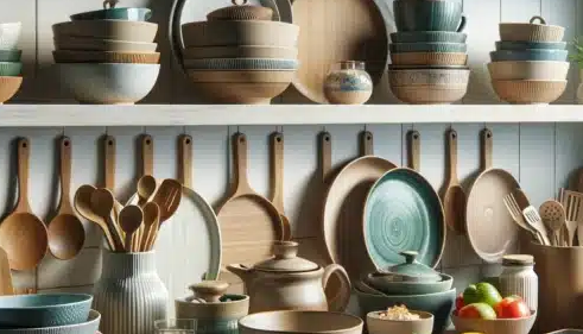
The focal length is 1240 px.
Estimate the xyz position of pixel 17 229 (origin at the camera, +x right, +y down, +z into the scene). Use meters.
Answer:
(-0.54, 0.12, 2.54)

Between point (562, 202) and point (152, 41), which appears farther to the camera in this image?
point (562, 202)

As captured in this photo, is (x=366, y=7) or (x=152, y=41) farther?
(x=366, y=7)

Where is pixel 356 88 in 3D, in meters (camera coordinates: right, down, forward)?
(0.14, -0.17, 2.71)

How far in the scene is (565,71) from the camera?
294 centimetres

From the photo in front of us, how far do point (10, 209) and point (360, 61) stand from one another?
0.87 metres

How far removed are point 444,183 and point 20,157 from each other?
108 centimetres

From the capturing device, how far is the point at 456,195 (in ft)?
10.2

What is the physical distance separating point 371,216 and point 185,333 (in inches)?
27.7

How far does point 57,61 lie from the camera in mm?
2411

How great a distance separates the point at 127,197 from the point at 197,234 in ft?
0.57

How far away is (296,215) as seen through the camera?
288cm

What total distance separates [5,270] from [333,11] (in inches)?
37.8

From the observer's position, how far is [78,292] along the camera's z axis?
261 centimetres

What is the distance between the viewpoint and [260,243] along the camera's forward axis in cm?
281

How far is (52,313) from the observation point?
2254mm

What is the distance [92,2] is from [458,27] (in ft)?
2.78

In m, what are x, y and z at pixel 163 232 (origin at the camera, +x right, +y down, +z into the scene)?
(-0.27, 0.14, 2.68)

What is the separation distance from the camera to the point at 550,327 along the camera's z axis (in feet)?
9.43

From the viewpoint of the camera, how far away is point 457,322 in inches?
104
